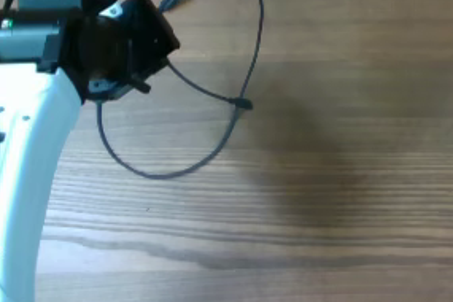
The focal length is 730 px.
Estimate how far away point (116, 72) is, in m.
0.654
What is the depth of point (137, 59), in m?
0.677
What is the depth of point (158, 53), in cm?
68.8
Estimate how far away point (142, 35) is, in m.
0.689
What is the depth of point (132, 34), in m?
0.670
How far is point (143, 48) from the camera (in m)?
0.686
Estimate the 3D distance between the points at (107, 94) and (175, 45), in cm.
8.4
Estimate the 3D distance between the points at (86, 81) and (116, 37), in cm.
9.5
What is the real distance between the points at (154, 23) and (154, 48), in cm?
2.4
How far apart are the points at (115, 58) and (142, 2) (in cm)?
7.8
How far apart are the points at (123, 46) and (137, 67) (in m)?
0.045
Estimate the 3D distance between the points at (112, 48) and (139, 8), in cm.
7.7
